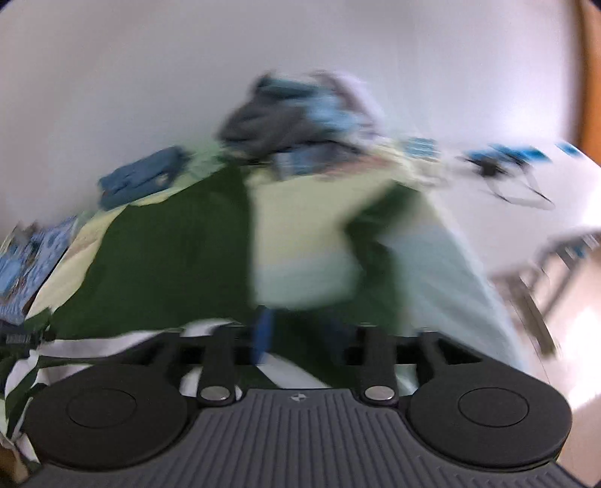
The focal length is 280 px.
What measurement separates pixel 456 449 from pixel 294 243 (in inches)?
12.42

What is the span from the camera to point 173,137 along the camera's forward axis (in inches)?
28.32

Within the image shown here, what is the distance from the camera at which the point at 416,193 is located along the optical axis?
1.198 feet

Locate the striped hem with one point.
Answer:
[113, 345]

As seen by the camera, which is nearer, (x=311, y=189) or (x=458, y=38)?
(x=311, y=189)

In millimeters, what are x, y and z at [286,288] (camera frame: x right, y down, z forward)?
(-14, 47, 295)

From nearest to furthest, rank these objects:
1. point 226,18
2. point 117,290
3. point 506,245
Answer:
point 117,290 → point 506,245 → point 226,18

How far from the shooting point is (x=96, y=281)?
1.250 ft

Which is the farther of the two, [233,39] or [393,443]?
[233,39]

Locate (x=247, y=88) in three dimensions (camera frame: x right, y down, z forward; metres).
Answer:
(-0.138, -0.410, 0.647)

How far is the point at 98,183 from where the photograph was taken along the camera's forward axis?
614 mm

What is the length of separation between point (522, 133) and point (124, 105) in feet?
4.26

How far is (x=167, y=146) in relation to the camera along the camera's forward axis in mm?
736

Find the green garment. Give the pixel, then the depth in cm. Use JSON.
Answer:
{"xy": [169, 263], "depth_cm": 36.8}

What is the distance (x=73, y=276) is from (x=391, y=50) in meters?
0.92

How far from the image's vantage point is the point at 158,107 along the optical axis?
25.84 inches

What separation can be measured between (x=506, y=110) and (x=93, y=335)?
1159 mm

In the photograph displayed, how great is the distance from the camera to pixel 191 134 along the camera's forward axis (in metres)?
0.72

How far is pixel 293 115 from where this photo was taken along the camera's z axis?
0.46 m

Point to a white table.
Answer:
(545, 180)
